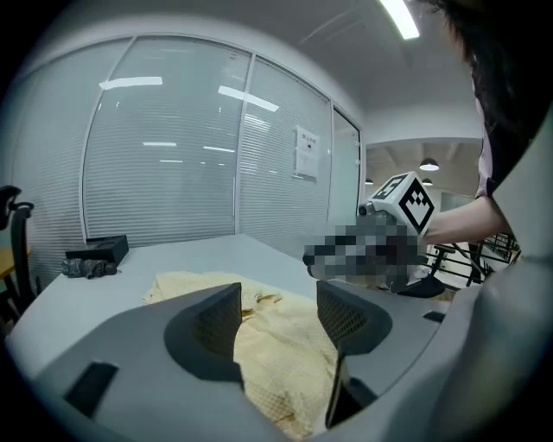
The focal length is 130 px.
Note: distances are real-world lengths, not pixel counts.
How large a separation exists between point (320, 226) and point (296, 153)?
82.8 centimetres

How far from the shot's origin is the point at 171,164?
621 millimetres

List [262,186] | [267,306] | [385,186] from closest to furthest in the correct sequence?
[385,186], [267,306], [262,186]

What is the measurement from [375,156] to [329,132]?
8.945ft

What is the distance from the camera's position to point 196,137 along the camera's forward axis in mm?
664

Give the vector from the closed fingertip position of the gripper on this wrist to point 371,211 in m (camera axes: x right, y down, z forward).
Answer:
(0.135, -0.069, 0.063)

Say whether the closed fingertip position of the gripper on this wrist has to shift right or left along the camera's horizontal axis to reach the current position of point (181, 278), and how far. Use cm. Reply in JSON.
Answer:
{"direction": "left", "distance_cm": 27.6}

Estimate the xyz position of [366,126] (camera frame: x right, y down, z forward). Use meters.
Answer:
(1.623, -1.728, 1.790)

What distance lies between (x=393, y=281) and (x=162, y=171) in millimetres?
1037

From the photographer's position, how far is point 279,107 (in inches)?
36.44

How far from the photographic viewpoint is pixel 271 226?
1.088m

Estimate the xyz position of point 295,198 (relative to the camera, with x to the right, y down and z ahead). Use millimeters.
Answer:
(171, -213, 1185)

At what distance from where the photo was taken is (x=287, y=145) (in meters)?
1.040

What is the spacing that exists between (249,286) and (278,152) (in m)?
1.010

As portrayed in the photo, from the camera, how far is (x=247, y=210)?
3.105ft

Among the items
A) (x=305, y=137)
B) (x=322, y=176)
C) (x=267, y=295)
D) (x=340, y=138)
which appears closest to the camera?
(x=267, y=295)

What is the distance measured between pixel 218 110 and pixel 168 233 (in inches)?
34.73

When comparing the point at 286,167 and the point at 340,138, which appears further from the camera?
the point at 340,138

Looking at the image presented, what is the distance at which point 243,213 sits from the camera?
932mm

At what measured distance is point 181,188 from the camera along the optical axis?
68.1cm

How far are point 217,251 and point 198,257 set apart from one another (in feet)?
0.323

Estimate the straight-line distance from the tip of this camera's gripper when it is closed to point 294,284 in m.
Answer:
0.307

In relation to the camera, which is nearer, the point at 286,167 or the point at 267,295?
the point at 267,295

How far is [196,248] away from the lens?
586mm

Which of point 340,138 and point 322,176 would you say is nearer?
point 322,176

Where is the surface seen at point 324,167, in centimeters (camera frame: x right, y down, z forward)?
(52.1, -60.2, 134.1)

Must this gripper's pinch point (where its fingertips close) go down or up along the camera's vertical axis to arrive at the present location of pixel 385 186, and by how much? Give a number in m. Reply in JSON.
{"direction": "up", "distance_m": 0.107}
